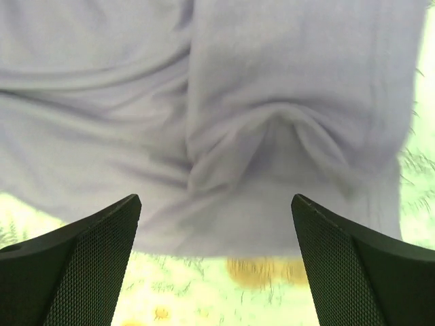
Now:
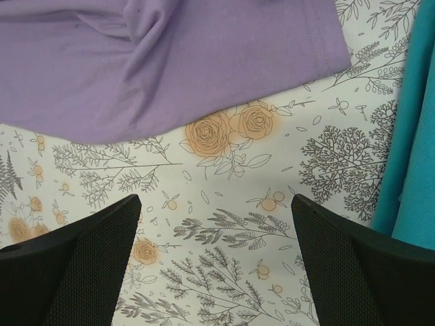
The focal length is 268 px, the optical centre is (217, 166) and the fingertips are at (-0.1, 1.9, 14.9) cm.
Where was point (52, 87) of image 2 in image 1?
[84, 187]
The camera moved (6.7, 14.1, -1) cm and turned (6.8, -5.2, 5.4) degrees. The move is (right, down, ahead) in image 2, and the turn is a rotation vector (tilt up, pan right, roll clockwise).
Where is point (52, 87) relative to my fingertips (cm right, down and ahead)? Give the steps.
Match in image 1: (84, 187)
Lens distortion: small
Without the rotation = (84, 187) rotated by (-6.8, 5.2, -5.4) degrees = (115, 229)
Disparity in y = 229 - 87 = 142 px
Pixels from centre = 229 - 166 = 63 px
Depth = (focal length * move down - pixels from centre * move ahead) / disparity = (268 * 14.1 - 63 * (-1)) / 142 = (3778.8 - (-63)) / 142 = 3841.8 / 142 = 27.1 cm
Right of the camera ≈ -17.0 cm
Down from the camera ≈ -8.0 cm
From the fingertips = (right, down, depth) - fingertips = (-17.0, -8.0, 27.1) - (-0.1, 1.9, 14.9) = (-16.9, -9.9, 12.2) cm
If I closed now, would that point be between the fingertips? no
